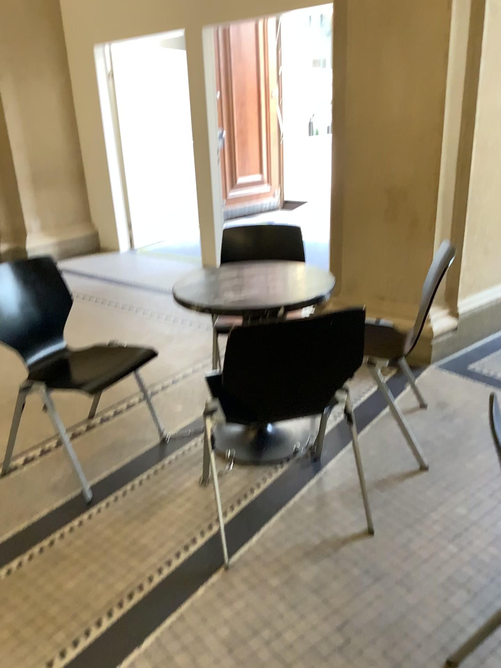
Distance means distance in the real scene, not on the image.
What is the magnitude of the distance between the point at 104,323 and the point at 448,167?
2.48 m

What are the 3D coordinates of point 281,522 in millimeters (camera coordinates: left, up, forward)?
(-107, -669, 1955)

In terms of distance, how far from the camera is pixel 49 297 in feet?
7.65

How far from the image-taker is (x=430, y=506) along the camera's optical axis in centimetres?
200

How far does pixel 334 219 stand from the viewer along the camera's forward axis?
3.33 m

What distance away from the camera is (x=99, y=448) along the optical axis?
7.96 ft

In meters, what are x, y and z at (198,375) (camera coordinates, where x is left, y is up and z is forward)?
(0.30, -0.25, 3.13)

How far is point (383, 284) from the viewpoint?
10.4 ft

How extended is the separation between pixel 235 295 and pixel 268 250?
72 cm

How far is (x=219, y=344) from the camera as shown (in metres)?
2.78

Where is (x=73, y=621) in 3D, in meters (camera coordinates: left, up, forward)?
(0.52, -0.84, 1.60)

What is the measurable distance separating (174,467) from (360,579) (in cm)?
91

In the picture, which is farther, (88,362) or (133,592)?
(88,362)

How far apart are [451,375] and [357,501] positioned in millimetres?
1187

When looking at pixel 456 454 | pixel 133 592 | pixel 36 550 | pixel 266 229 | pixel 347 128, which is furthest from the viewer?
pixel 347 128

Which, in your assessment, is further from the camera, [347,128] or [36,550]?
[347,128]

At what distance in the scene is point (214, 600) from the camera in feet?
5.42

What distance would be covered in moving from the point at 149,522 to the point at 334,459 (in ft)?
2.57

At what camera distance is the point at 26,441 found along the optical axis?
2.58 metres

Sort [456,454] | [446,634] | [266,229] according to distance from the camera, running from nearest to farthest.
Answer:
[446,634]
[456,454]
[266,229]

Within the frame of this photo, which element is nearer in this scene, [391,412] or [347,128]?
[391,412]

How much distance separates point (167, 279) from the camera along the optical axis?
4938 mm

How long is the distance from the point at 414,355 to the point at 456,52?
152cm
